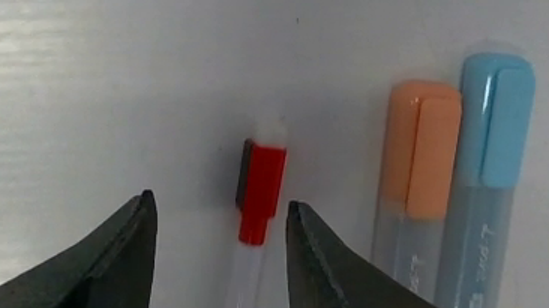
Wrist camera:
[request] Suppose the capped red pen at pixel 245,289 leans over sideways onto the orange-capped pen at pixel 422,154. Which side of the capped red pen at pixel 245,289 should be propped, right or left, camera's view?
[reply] Right.
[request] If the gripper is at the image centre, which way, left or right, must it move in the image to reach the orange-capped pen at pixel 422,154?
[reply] Right.
